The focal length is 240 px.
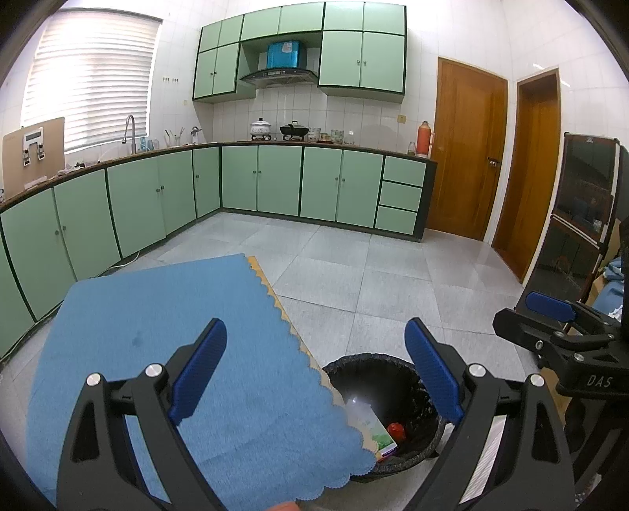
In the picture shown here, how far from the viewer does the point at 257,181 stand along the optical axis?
233.3 cm

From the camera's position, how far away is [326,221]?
2334 mm

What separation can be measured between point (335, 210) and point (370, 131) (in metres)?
1.021

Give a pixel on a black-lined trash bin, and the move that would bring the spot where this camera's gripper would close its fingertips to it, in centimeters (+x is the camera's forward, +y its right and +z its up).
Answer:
(354, 366), offset (45.6, 9.9, -24.8)

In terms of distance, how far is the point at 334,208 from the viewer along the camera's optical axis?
7.396 feet

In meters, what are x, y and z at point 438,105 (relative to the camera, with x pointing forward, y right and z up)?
(2.011, 1.331, 1.673)

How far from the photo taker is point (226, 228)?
2149 millimetres

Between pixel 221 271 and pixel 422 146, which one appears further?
pixel 422 146

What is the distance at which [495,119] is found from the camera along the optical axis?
185.5 cm

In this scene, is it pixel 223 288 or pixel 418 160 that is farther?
pixel 418 160

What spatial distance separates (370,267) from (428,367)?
1.640m

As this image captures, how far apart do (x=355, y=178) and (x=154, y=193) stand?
5.697 feet

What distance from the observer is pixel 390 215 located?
2.133m

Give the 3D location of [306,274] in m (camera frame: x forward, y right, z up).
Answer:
(1.542, -0.067, -0.104)

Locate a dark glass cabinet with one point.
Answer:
(582, 212)

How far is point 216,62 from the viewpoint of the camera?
6.225 feet

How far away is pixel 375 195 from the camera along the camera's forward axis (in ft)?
6.883

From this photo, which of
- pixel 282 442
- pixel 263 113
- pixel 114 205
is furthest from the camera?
pixel 263 113

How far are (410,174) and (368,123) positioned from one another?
2.874 feet

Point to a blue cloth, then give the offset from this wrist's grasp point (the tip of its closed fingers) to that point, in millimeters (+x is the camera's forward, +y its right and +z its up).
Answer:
(157,334), offset (208, -277, -98)
